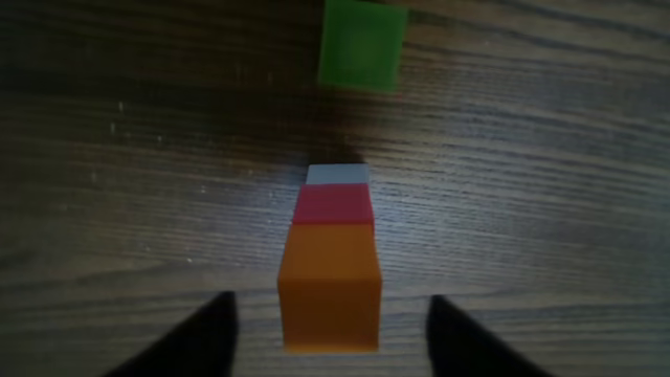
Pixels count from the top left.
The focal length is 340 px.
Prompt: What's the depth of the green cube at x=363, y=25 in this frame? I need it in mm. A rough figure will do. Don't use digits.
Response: One hundred six millimetres

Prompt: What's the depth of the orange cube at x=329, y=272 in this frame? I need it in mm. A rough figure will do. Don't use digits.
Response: Eighty-seven millimetres

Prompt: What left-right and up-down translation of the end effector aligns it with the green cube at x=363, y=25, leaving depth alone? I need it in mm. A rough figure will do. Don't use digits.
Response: Right: eight millimetres, up: seventy-three millimetres

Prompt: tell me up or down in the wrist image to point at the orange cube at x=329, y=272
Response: Up

